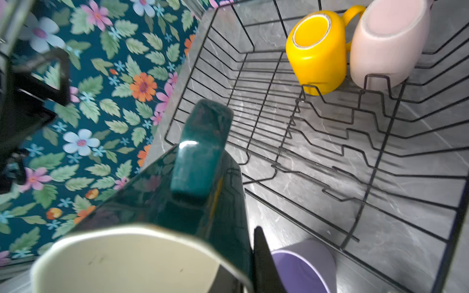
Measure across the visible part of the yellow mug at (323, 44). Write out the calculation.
True size ≈ 8.5 cm
Edge pixels: (289, 34), (347, 51)
Size in pixels = √((347 − 289)² + (51 − 34)²) = 60 px
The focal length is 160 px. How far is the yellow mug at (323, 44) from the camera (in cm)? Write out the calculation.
Depth = focal length × true size ÷ size in pixels = 160 × 8.5 ÷ 60 = 22.7 cm
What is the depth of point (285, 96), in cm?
36.5
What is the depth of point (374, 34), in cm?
18.1
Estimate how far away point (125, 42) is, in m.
0.575
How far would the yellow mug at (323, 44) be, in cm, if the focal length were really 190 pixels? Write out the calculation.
Depth = focal length × true size ÷ size in pixels = 190 × 8.5 ÷ 60 = 26.9 cm
